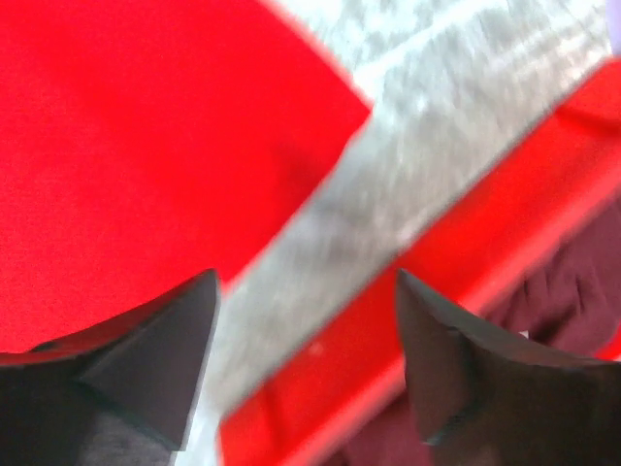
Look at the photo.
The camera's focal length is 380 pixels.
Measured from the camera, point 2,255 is 17 centimetres away.
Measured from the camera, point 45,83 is 15 centimetres away.
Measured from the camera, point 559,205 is 21 centimetres away.
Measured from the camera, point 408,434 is 33 centimetres away.
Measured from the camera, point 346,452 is 33 centimetres away.
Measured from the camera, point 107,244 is 19 centimetres away.
